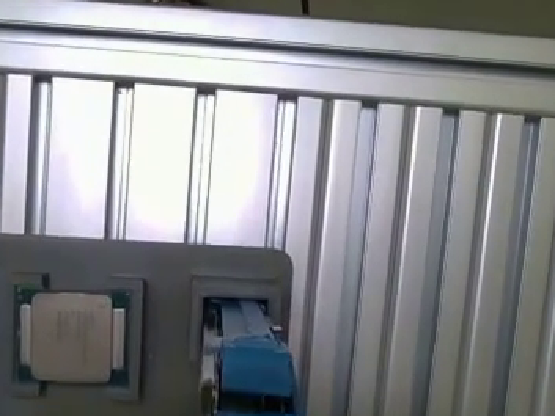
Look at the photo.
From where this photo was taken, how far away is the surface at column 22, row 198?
29.3 centimetres
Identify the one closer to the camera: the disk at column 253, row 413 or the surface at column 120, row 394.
the disk at column 253, row 413
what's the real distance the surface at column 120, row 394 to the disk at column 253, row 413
15.3 centimetres
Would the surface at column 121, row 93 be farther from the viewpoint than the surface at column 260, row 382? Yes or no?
yes
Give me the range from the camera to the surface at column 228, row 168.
30.5 centimetres
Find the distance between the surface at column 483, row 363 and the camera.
31.7 centimetres
